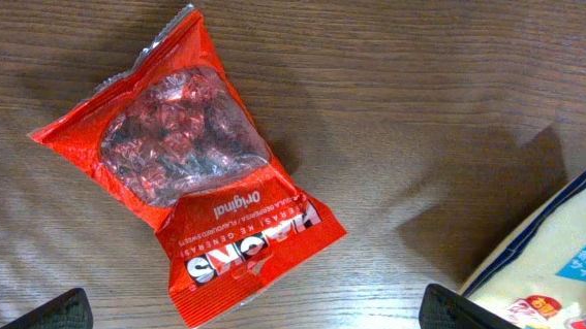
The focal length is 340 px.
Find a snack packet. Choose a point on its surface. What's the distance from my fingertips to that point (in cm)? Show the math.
Where the fingertips would meet: at (254, 305), depth ≈ 9.5 cm
Snack packet: at (161, 138), depth ≈ 18.2 cm
Forward = object depth - fingertip depth = 18.2 - 9.5 = 8.7 cm
Right of the fingertips ≈ -5.1 cm
Down from the fingertips ≈ -6.0 cm
Total distance = sqrt(forward^2 + right^2 + down^2) = sqrt(8.7^2 + (-5.1)^2 + (-6.0)^2) = 11.7 cm
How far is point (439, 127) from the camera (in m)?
0.226
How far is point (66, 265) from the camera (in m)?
0.242
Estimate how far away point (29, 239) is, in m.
0.233
